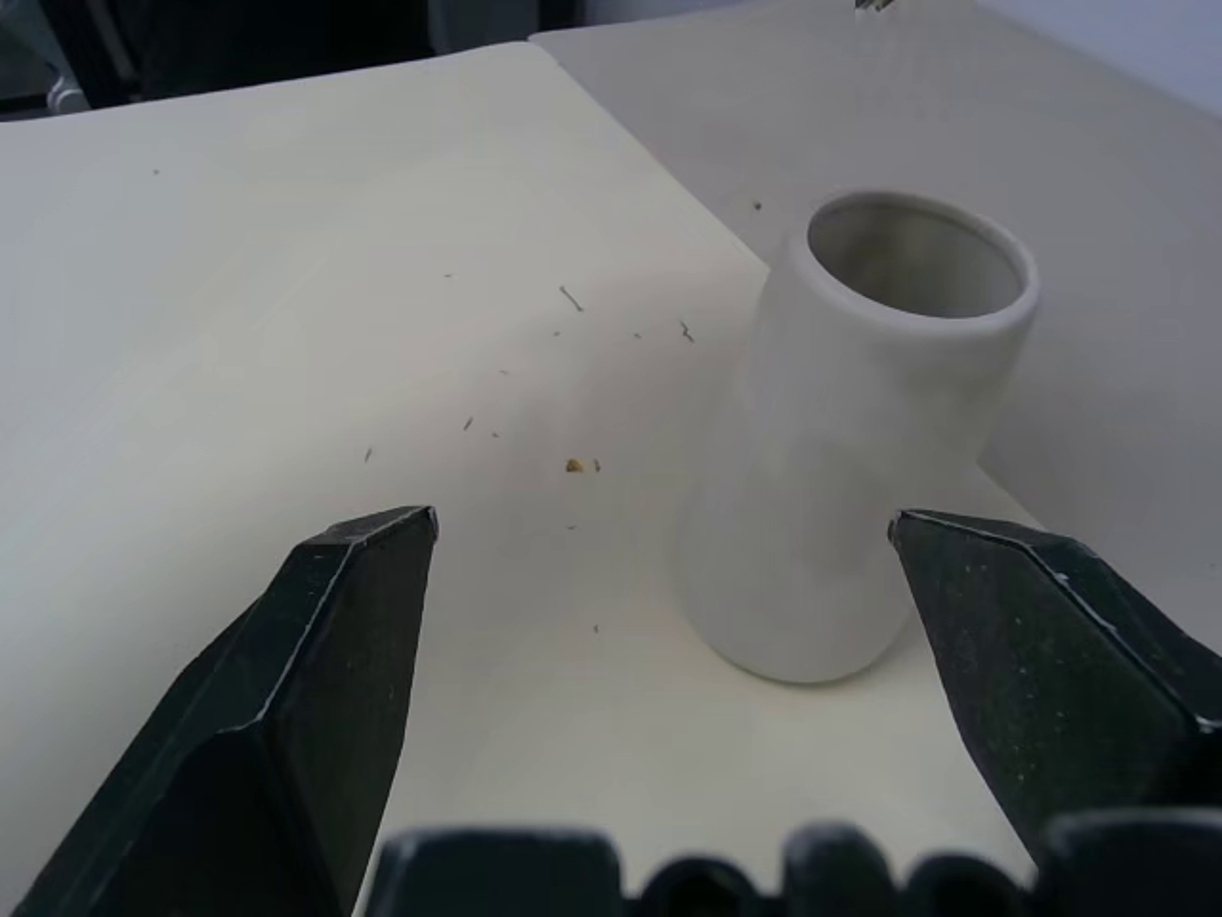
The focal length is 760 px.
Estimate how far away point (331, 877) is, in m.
0.066
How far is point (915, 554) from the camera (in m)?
0.101
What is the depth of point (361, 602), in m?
0.075
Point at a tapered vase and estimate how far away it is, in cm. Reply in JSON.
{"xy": [858, 438], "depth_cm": 18.4}
